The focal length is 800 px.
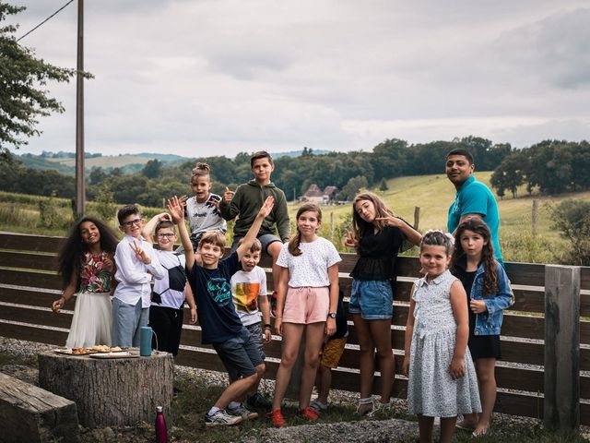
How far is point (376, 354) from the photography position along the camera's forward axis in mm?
7324

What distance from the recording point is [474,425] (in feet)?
21.2

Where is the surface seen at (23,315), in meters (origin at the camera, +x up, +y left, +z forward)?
(-1.24, 3.59, 10.50)

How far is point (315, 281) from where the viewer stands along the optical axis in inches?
267

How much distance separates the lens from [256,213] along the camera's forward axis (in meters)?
7.77

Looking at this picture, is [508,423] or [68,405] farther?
[508,423]

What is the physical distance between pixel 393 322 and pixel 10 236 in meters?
5.77

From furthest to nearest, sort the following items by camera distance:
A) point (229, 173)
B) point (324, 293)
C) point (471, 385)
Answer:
point (229, 173), point (324, 293), point (471, 385)

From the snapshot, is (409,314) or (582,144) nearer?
(409,314)

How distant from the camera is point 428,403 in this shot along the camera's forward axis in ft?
18.3

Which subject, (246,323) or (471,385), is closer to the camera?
(471,385)

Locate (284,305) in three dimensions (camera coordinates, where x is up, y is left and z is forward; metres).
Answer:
(-0.73, 0.09, 6.94)

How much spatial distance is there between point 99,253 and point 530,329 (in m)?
4.07

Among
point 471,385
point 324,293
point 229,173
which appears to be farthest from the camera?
point 229,173

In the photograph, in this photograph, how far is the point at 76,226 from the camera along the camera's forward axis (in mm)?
7688

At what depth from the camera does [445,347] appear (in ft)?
18.4

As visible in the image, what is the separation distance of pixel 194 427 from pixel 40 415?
143 centimetres

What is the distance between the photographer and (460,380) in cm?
565

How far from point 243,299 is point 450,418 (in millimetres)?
2214

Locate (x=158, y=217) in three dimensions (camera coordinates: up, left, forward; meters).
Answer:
(0.04, 1.30, 7.54)

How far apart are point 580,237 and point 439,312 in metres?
16.1

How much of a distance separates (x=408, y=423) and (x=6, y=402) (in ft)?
10.3

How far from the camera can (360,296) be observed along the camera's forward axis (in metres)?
6.94
